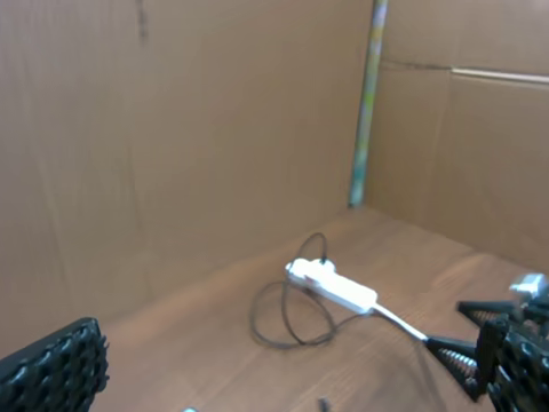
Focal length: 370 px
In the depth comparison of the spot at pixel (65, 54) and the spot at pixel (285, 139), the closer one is the spot at pixel (65, 54).
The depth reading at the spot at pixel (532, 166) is 828 mm.
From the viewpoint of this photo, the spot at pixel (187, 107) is 693 mm away.
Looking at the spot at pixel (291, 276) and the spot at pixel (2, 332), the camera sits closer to the spot at pixel (2, 332).
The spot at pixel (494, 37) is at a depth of 831 mm.
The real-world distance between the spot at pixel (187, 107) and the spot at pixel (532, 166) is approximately 768 mm.
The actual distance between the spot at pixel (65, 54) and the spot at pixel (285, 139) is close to 491 mm.
